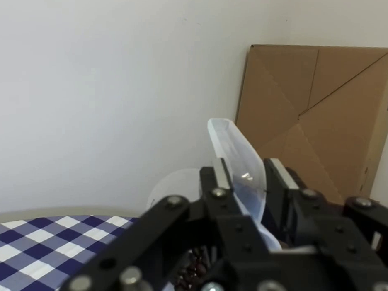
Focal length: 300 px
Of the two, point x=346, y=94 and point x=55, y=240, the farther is point x=346, y=94.
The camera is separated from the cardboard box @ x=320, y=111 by 111.0 cm.
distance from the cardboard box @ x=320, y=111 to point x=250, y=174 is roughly 104.0 cm
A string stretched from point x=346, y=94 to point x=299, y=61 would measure 20.9 cm.
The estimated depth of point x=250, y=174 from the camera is 17.1 cm.
